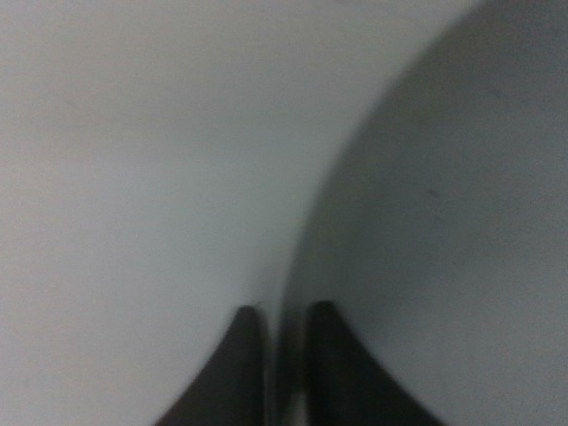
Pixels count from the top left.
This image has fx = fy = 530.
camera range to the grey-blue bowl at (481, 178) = 12.5 centimeters
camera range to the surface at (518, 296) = 12.9 centimeters
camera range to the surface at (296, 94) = 12.2 centimeters
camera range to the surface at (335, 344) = 9.7 centimeters
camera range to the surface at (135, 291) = 12.4 centimeters
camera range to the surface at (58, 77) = 11.8 centimeters
